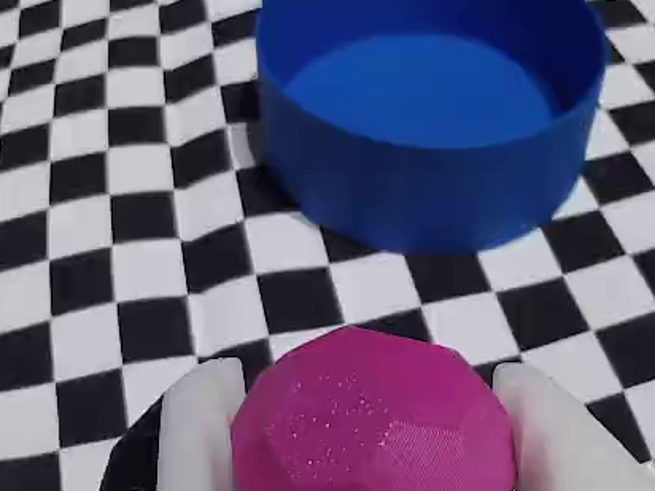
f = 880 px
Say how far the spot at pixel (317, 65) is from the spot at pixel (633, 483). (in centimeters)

22.5

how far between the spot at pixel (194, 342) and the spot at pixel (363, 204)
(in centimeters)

5.7

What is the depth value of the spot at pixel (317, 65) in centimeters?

28.9

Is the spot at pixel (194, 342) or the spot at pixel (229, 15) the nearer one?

spot at pixel (194, 342)

